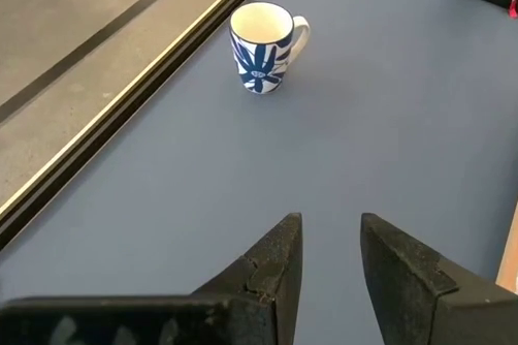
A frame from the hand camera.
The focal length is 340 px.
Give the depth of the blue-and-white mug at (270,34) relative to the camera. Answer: About 18.0 inches from the camera.
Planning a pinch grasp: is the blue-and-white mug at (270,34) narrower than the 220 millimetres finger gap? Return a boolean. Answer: True
